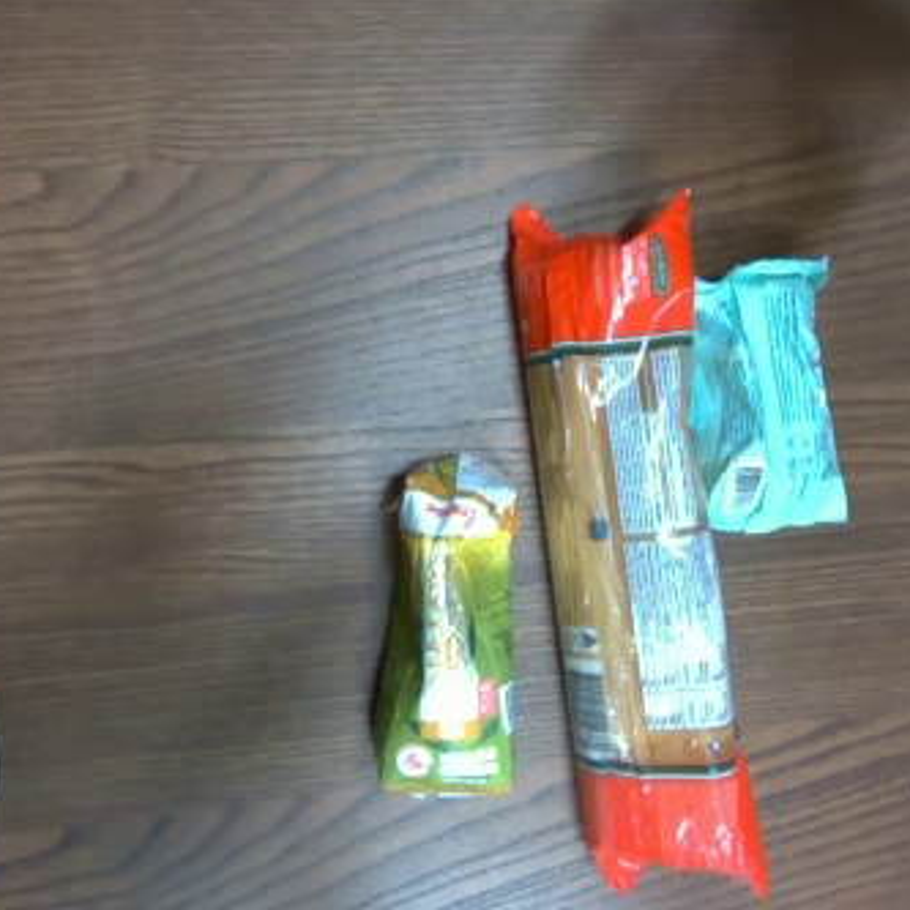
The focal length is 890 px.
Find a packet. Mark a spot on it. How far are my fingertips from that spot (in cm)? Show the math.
Where the fingertips would meet: at (438, 735), depth ≈ 9.5 cm
Packet: at (602, 285), depth ≈ 37.1 cm
Forward = object depth - fingertip depth = 37.1 - 9.5 = 27.6 cm
Right of the fingertips ≈ 6.6 cm
Down from the fingertips ≈ -9.0 cm
Distance = sqrt(forward^2 + right^2 + down^2) = sqrt(27.6^2 + 6.6^2 + (-9.0)^2) = 29.8 cm
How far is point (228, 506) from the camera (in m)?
0.394
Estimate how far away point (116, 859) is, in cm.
38.3
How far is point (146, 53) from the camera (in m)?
0.395
